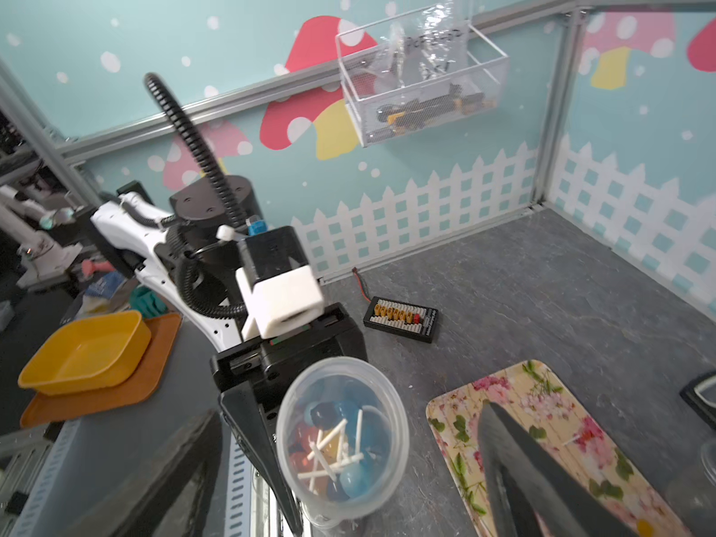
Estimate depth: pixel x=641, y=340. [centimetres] ~52.7cm.
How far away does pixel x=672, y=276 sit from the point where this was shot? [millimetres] ~610mm.
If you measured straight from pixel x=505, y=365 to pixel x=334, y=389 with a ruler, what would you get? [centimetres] ~48.5cm.
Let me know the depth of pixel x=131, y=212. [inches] ~15.5in.
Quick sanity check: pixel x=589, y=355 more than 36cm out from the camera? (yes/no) Yes.
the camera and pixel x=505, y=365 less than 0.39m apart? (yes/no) No.
